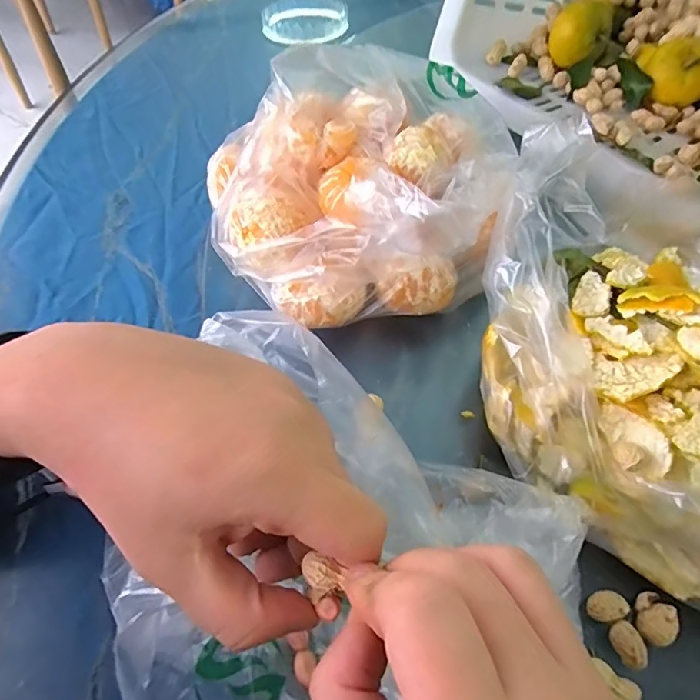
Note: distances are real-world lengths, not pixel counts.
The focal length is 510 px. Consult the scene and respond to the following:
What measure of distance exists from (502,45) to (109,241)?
40.4 centimetres

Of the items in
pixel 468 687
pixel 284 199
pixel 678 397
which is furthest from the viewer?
pixel 284 199

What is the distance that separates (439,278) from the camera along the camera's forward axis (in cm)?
31.7

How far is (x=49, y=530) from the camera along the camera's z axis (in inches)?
11.44

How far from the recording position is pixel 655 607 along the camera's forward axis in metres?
0.239

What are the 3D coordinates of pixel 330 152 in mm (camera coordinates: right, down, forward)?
(-14, -136, 353)

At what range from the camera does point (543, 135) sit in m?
0.296

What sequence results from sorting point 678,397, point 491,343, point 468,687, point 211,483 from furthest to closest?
point 491,343 > point 678,397 > point 211,483 > point 468,687

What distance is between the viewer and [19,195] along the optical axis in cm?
43.2

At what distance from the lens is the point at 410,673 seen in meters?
0.122

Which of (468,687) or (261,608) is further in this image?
(261,608)

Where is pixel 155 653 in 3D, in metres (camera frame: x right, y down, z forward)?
(-0.086, 0.134, 0.226)

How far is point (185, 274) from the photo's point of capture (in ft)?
1.304

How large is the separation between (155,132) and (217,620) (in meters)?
0.472

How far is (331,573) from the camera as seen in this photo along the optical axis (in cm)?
17.6

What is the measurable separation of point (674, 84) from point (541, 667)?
0.496m

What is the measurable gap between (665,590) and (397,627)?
18.5 cm

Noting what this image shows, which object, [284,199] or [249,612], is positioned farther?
[284,199]

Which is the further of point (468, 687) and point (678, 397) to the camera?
point (678, 397)

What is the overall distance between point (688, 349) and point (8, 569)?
36.4cm

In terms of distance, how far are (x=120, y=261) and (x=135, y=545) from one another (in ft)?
0.963

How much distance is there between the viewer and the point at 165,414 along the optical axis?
0.166 meters

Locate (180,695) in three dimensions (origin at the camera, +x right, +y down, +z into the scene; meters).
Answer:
(-0.074, 0.150, 0.222)
